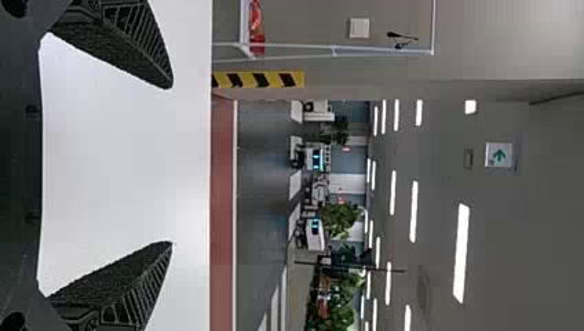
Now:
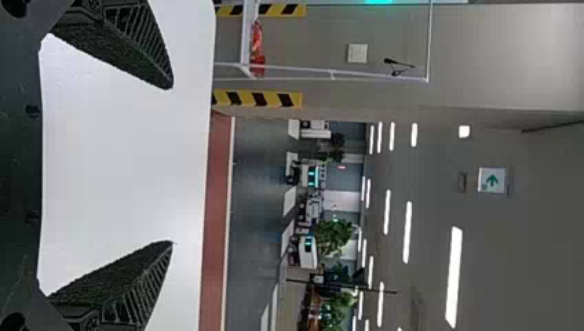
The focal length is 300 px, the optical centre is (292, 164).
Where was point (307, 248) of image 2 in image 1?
[314, 231]
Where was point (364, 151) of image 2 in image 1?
[368, 132]
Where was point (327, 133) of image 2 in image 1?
[330, 115]
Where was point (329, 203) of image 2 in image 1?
[335, 186]
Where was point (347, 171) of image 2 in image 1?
[352, 154]
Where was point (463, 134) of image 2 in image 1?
[469, 110]
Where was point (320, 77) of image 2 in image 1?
[321, 54]
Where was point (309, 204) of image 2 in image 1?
[314, 188]
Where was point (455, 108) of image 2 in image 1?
[460, 80]
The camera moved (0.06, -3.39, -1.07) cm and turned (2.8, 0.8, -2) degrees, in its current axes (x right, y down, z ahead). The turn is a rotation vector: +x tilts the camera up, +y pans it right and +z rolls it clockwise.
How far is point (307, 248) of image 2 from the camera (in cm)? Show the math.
Match in image 1: (314, 231)
Lens distortion: small
With the camera's turn undone = (314, 231) rotated by (-2.8, -0.8, 2) degrees = (307, 247)
Shift in y = 247 - 248 = -1 px, too small to triangulate
Depth ≈ 727.8 cm
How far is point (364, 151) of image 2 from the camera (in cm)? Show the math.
Match in image 1: (368, 132)
Lens distortion: small
With the camera's turn undone = (368, 132) rotated by (-2.8, -0.8, 2) degrees = (364, 149)
Shift in y = 149 - 151 = -2 px, too small to triangulate
Depth ≈ 1017.7 cm
